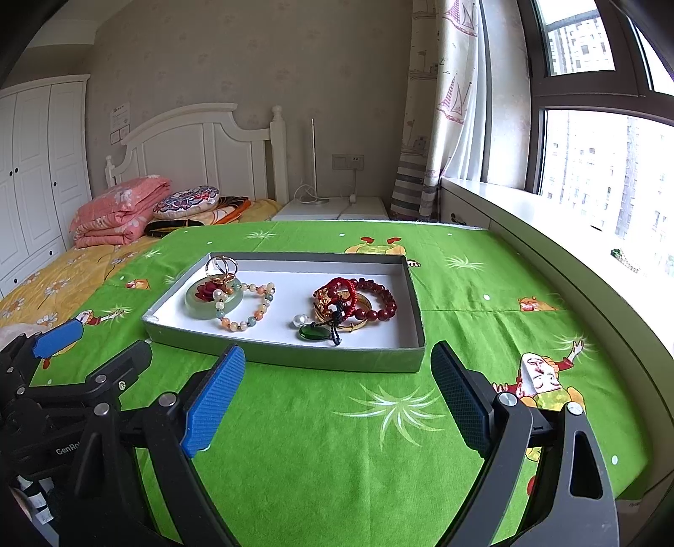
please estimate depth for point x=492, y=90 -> 68.5 cm
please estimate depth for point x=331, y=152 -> 132.6 cm
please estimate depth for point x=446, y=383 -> 9.4 cm
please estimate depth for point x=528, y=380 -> 18.5 cm
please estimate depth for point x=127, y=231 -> 105.0 cm
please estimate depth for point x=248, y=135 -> 127.1 cm
